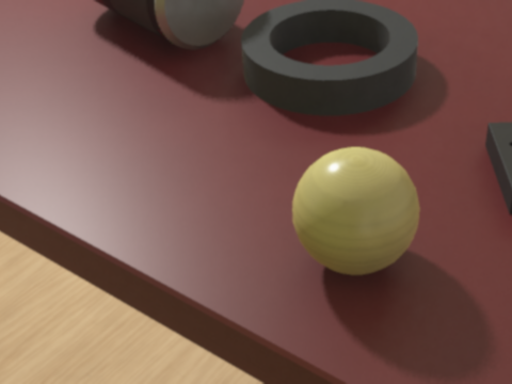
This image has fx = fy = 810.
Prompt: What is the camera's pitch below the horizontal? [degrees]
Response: 37

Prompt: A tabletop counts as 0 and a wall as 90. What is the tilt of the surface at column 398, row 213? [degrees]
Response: 63

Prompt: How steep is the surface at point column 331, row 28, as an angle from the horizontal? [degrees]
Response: 90

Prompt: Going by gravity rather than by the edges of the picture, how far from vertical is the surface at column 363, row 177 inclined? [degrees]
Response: 67

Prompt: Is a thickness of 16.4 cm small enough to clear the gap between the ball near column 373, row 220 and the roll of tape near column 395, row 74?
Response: No.

